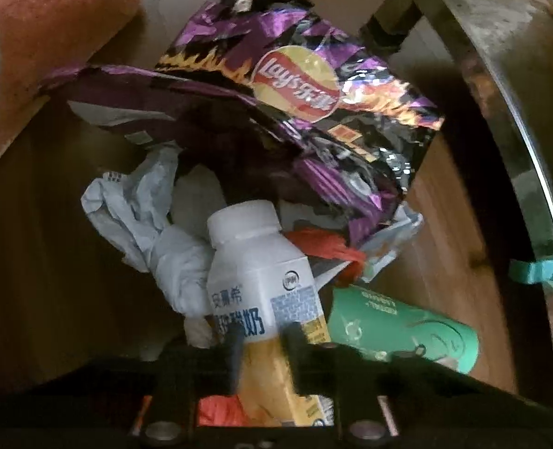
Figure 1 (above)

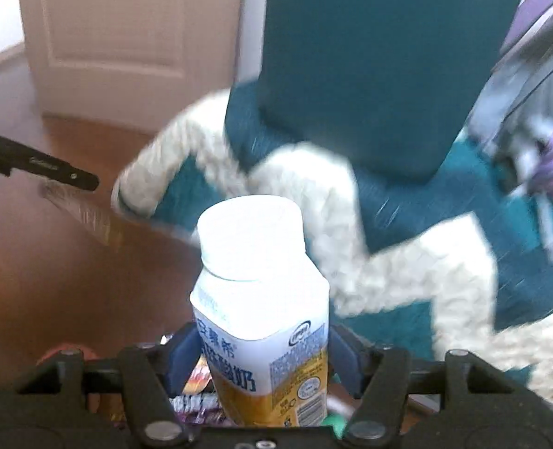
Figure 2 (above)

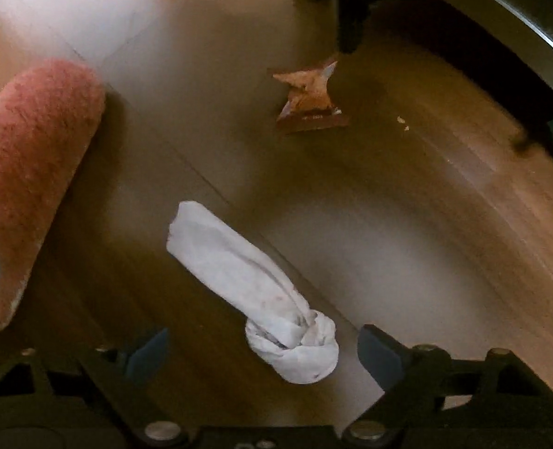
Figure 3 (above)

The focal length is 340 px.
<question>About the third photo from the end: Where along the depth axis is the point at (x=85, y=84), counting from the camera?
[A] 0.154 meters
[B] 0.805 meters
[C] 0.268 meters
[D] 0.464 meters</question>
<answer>[A]</answer>
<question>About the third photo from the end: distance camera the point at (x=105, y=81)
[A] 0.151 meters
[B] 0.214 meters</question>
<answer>[A]</answer>
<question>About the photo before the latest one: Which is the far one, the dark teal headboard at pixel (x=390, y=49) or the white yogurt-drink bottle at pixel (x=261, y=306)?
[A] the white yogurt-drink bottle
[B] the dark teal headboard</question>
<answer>[B]</answer>
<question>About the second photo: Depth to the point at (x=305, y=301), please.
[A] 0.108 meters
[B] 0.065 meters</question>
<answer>[A]</answer>
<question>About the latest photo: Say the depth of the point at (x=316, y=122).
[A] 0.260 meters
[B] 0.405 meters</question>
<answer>[A]</answer>
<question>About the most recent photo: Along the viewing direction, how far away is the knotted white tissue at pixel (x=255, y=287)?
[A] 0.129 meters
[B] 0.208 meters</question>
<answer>[B]</answer>
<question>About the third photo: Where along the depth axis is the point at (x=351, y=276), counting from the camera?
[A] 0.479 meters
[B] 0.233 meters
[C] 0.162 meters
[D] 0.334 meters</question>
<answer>[B]</answer>
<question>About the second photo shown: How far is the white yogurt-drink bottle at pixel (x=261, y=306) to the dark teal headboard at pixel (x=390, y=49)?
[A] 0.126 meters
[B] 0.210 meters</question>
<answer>[B]</answer>
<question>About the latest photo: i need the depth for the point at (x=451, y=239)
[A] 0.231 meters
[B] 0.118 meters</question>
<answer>[A]</answer>
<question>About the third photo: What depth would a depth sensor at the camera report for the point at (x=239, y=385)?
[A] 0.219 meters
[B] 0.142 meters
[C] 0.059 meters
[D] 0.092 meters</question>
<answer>[A]</answer>
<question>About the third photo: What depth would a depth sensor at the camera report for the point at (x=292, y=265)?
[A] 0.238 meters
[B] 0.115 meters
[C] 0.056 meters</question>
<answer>[A]</answer>
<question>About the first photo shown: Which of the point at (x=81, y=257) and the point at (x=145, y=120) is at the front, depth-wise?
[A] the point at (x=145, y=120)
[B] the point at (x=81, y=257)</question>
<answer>[A]</answer>
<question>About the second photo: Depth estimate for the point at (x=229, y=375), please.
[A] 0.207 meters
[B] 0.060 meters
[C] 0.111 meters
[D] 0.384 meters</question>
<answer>[C]</answer>
